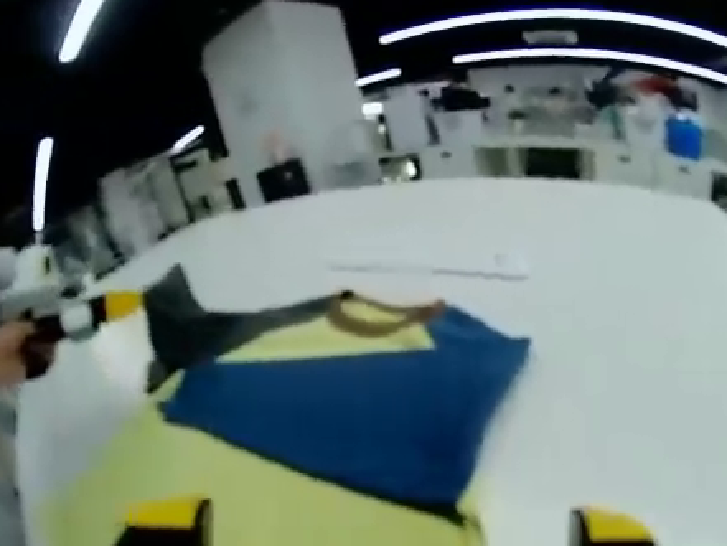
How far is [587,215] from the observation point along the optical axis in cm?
52.6

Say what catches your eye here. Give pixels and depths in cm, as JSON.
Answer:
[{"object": "collar", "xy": [378, 312], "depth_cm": 35.5}, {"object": "thin white strip", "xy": [427, 268], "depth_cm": 44.3}, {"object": "garment", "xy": [320, 431], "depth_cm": 22.4}, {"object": "white table", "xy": [666, 315], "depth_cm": 24.0}]

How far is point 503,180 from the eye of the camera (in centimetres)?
87.4

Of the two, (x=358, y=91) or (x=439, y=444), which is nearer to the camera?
(x=439, y=444)

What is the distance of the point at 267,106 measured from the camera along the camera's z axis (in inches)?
107.26

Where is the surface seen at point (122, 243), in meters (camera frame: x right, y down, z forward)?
(-4.105, -0.740, 4.913)

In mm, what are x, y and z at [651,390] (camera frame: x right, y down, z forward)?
(209, 72, 175)

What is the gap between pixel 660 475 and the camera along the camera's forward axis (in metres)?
0.117

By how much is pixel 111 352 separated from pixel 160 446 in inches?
14.35

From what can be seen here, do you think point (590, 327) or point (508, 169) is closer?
point (590, 327)

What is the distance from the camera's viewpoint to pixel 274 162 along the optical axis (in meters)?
2.832

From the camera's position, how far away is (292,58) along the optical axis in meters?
2.555

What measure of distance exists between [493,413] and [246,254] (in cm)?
67.2

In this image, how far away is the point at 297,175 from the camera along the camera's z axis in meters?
2.774

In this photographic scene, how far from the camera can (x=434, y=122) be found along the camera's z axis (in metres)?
2.322

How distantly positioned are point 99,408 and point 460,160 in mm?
2313

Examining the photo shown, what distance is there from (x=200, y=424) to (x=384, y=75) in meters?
6.449

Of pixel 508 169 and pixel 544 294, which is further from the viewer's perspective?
pixel 508 169
